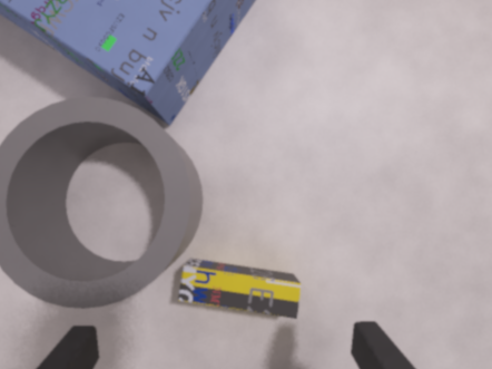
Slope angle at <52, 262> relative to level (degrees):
90°
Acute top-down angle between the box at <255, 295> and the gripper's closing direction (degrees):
8°
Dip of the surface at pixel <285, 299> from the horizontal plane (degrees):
0°
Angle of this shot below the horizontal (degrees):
86°
